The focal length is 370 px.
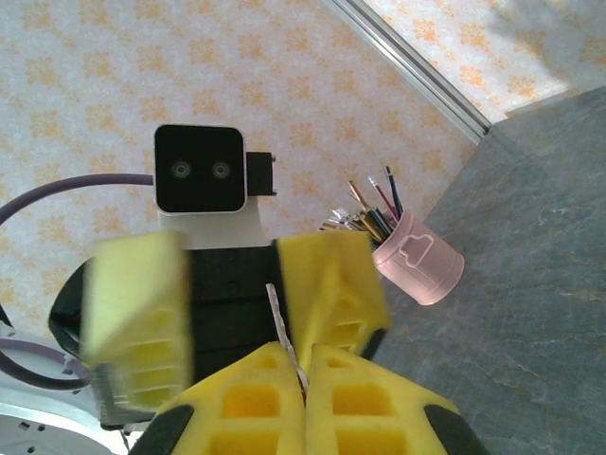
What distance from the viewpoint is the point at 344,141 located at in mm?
748

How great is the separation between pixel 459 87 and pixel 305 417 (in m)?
0.815

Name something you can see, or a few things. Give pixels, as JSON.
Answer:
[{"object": "thin silvery key", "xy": [276, 311]}]

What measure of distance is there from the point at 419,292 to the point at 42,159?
2.222 ft

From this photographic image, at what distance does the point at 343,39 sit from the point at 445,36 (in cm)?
19.7

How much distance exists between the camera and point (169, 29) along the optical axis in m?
0.687

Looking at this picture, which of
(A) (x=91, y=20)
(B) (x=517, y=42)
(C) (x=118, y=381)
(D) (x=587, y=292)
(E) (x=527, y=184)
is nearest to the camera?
(C) (x=118, y=381)

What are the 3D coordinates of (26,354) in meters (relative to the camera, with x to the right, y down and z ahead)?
(-0.226, 0.104, 0.296)

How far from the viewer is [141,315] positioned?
0.086 m

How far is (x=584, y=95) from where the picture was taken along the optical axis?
20.74 inches

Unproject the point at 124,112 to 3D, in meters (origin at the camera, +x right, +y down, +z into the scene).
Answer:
(-0.336, -0.206, 0.676)

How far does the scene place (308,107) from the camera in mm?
734

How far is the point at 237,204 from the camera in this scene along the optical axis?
0.180 m

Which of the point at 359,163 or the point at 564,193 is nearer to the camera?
the point at 564,193

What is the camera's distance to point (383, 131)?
76.3 centimetres

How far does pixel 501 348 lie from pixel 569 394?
8.1 cm

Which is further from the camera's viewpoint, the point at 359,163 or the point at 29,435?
the point at 359,163

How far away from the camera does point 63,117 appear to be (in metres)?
0.660
